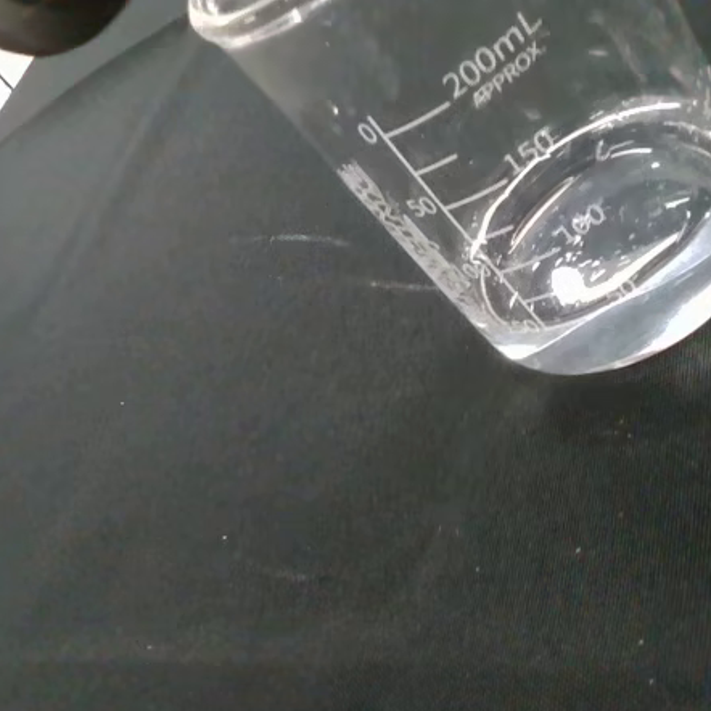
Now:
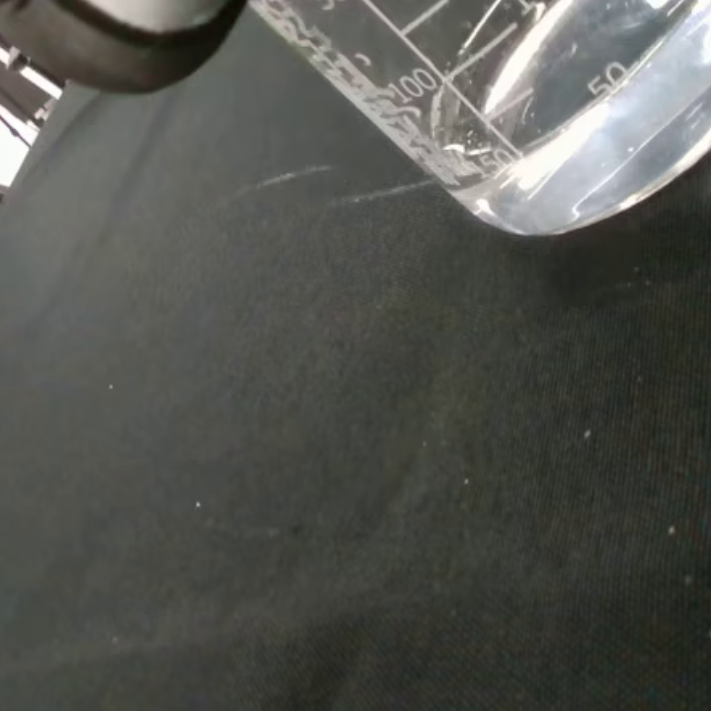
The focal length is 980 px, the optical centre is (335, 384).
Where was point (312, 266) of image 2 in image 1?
[331, 336]
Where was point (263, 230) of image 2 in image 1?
[278, 286]
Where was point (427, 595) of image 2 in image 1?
[444, 657]
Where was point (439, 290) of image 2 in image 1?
[453, 393]
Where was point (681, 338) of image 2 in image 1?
[654, 489]
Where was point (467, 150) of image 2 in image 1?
[501, 313]
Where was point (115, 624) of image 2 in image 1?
[146, 633]
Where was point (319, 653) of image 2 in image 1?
[349, 689]
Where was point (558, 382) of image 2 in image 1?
[556, 501]
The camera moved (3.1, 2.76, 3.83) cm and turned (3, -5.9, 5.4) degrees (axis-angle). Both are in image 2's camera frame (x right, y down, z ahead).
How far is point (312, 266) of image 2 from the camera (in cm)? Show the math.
Same point in image 1: (331, 336)
Lens distortion: small
With the camera's turn undone = (331, 336) rotated by (-3, 5.9, -5.4) degrees = (430, 383)
Parallax in x = 430 - 312 = 118 px
Pixels from centre = 430 - 335 = 95 px
Depth = (focal length * move right - pixels from centre * move ahead) / parallax = (980 * 3.1 - 95 * 3.83) / 118 = (3038 - 363.85) / 118 = 2674.15 / 118 = 22.7 cm
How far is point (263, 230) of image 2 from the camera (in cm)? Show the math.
Same point in image 1: (278, 286)
Lens distortion: small
With the camera's turn undone = (278, 286) rotated by (-3, 5.9, -5.4) degrees = (372, 339)
Parallax in x = 372 - 263 = 109 px
Pixels from centre = 372 - 335 = 37 px
Depth = (focal length * move right - pixels from centre * move ahead) / parallax = (980 * 3.1 - 37 * 3.83) / 109 = (3038 - 141.71) / 109 = 2896.29 / 109 = 26.6 cm
